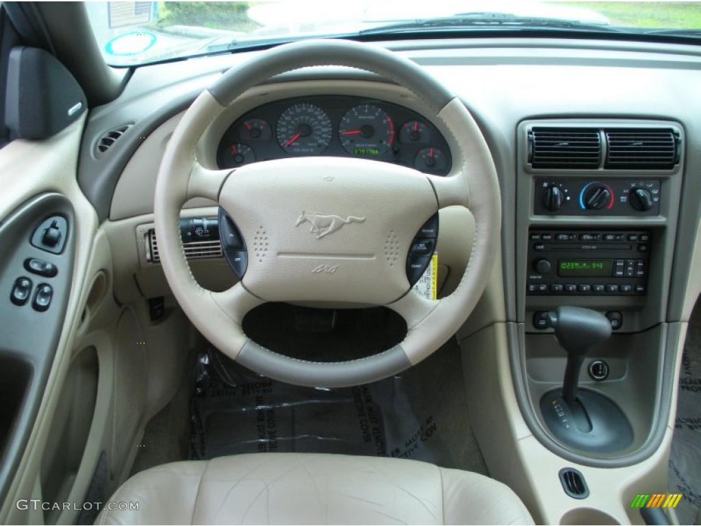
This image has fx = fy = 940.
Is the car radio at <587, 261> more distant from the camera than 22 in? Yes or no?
Yes
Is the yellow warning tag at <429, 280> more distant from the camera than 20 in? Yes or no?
Yes
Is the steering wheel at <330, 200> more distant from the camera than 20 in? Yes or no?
Yes
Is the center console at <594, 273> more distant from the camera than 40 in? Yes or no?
Yes
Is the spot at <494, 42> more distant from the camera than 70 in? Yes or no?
No
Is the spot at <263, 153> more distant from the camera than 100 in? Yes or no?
No
